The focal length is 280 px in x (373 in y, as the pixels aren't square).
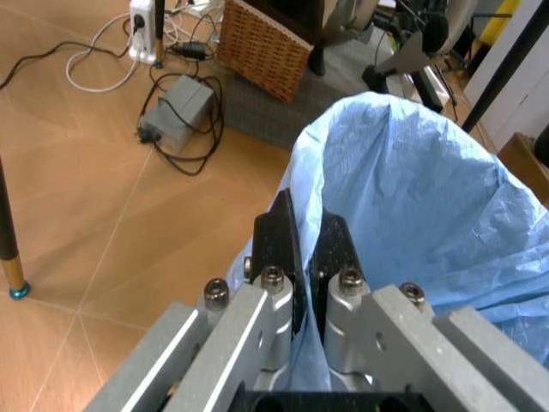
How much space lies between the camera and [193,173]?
2.767 ft

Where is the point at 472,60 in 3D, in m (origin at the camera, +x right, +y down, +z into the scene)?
(1.301, -0.707, 1.779)

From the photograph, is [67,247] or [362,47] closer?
[67,247]

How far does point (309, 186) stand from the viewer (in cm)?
9.7

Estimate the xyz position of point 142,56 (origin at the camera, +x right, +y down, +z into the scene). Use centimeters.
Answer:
(-48.5, -42.1, 103.1)

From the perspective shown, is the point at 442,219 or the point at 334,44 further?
the point at 334,44

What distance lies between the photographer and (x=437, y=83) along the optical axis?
5.023 ft

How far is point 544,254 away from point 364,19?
885 millimetres

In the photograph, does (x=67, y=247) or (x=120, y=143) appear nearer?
(x=67, y=247)

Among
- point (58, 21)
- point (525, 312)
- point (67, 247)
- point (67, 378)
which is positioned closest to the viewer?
point (525, 312)

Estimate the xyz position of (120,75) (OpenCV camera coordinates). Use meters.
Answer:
(-0.540, -0.349, 0.977)

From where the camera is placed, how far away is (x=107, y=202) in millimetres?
721

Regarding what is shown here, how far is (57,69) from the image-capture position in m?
0.912

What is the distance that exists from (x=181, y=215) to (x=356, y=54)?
3.479ft

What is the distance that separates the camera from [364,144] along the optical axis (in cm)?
16.8

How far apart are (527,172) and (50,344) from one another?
1611 millimetres

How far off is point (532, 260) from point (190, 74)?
1110mm

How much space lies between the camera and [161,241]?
0.705 m

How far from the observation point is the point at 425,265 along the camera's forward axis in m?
0.211

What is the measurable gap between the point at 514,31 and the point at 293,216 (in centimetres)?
206.9

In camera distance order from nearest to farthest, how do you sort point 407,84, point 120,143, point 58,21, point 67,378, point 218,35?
point 67,378
point 120,143
point 58,21
point 218,35
point 407,84

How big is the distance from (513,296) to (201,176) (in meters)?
0.775

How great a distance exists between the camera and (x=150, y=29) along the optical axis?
3.224ft
